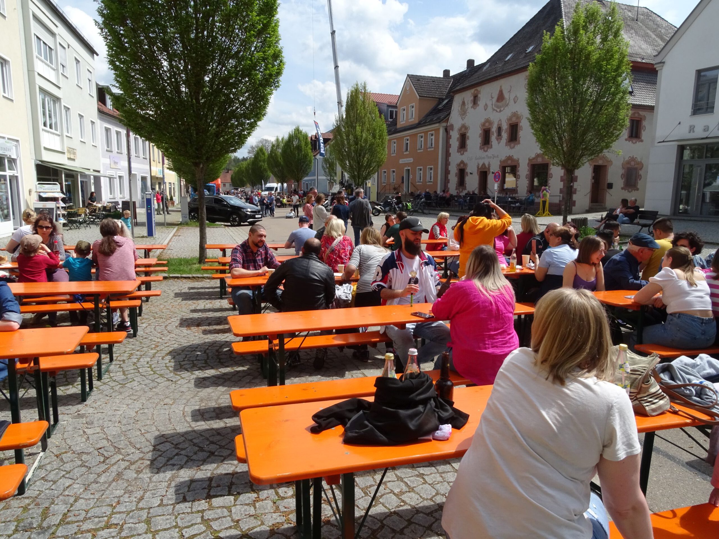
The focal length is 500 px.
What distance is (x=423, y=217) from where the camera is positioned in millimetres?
29578

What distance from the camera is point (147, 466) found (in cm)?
353

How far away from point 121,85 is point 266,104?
3.18 metres

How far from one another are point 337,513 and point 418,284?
2691mm

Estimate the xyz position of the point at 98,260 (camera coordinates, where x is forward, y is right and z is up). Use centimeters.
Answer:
(662, -346, 12)

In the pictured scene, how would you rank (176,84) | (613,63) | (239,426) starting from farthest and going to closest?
(613,63) → (176,84) → (239,426)

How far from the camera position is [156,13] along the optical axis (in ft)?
34.0

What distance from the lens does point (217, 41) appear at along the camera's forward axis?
35.6 feet

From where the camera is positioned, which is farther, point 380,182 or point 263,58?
point 380,182

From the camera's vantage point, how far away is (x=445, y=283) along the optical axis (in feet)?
18.0

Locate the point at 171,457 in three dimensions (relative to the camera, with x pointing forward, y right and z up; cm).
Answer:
(366, -138, -138)

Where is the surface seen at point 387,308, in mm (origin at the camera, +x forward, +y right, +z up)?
(4930, 278, -380)

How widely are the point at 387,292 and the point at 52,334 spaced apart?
294 centimetres

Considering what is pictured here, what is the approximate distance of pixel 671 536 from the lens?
88.7 inches

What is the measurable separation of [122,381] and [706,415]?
16.2 feet

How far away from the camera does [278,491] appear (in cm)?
328

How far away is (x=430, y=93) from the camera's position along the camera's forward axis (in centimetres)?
4262

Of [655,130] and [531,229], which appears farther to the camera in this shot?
[655,130]

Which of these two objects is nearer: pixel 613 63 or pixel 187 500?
pixel 187 500

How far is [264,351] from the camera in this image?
478cm

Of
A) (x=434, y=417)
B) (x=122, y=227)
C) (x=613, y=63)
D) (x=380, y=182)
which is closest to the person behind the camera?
(x=434, y=417)

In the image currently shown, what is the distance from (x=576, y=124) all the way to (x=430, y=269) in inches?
610

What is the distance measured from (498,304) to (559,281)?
314 centimetres
